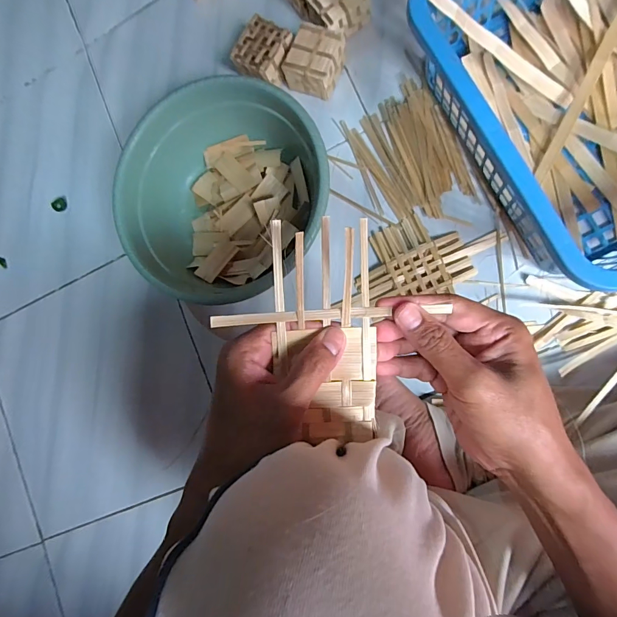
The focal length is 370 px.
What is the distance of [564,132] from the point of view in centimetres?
47.6

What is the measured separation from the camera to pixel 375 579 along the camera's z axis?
0.112 metres

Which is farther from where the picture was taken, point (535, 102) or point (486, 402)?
point (535, 102)

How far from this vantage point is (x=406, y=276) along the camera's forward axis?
0.530m

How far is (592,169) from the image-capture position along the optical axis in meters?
0.484

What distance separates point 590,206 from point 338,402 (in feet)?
1.525

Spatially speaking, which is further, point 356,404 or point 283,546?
point 356,404

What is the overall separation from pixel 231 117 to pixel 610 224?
0.542m

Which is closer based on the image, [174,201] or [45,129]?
[174,201]

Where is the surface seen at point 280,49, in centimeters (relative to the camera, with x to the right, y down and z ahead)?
(-4.0, -37.4, 53.6)

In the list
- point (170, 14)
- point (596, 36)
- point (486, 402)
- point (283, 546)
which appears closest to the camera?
point (283, 546)

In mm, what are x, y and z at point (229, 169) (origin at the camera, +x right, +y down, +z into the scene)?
(-122, -215, 573)

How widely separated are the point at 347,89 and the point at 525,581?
2.041ft

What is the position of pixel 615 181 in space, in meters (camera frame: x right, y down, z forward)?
(0.396, -0.164, 0.478)

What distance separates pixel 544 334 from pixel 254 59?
0.565 metres

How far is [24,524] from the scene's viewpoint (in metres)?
0.678

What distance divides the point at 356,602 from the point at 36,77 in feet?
3.059

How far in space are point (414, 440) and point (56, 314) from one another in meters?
0.640

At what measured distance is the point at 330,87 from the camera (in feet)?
1.832

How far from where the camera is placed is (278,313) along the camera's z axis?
24.6 centimetres

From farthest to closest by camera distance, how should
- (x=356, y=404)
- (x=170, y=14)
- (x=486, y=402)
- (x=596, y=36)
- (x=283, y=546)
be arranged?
(x=170, y=14) → (x=596, y=36) → (x=356, y=404) → (x=486, y=402) → (x=283, y=546)

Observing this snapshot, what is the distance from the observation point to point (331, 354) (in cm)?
24.1

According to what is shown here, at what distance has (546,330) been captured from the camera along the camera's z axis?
1.643ft
